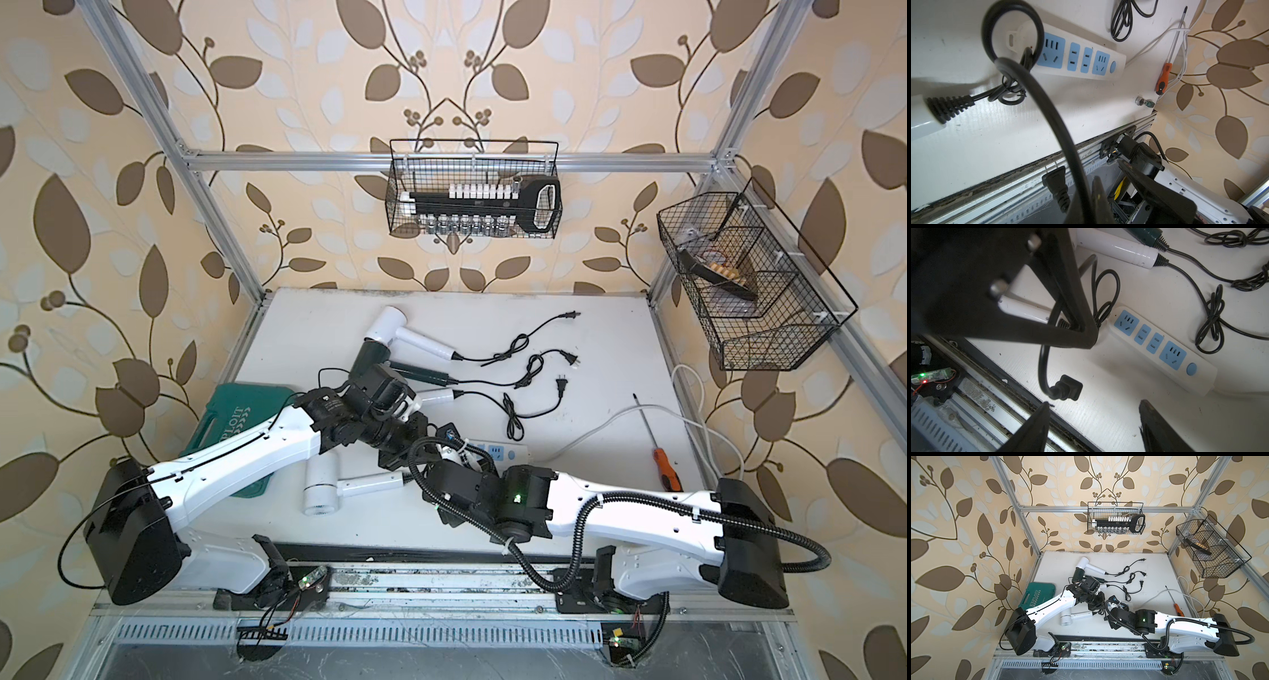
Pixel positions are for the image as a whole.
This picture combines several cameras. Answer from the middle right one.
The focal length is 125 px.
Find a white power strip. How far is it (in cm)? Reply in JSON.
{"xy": [1162, 348], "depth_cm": 21.1}
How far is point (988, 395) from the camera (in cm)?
23.9
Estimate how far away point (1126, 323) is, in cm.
22.1
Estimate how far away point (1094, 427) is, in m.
0.22
